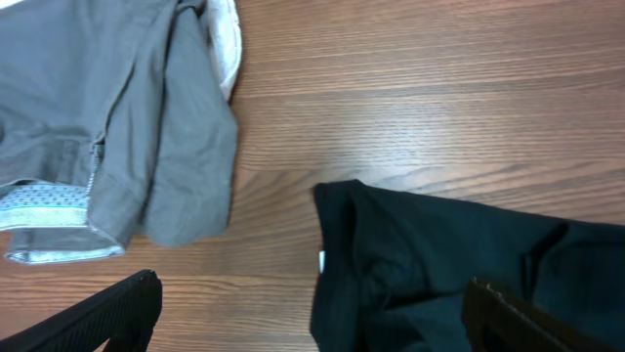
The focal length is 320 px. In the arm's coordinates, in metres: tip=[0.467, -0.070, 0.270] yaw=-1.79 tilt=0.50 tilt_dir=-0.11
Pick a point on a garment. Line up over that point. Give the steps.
Garment: at (411, 243)
Spot straight below the gripper: (326, 215)
Error right in the image ≈ 0.092 m
Error up in the image ≈ -0.028 m
Image right, in the arm's axes = (cos(yaw), sin(yaw)) = (cos(-1.79), sin(-1.79)) = (-0.217, -0.976)
Image up, in the arm's axes = (-sin(yaw), cos(yaw)) = (0.976, -0.217)
Move = error right * image right + error up * image up = 0.092 * (-0.217, -0.976) + (-0.028) * (0.976, -0.217) = (-0.047, -0.084) m
New position = tip + move = (0.467, -0.070) + (-0.047, -0.084) = (0.420, -0.154) m
Distance to move = sqrt((-0.047)^2 + (-0.084)^2) = 0.096 m
Lined up before the move (within 0.02 m)? 0.096 >= 0.02, so no
